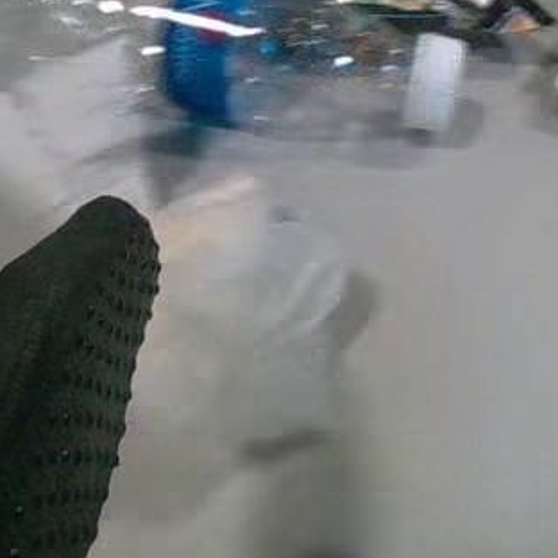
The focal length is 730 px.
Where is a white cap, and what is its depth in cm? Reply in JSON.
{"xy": [440, 56], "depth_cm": 21.8}
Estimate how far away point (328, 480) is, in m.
0.14
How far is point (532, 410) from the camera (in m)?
0.16
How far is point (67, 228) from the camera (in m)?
0.09
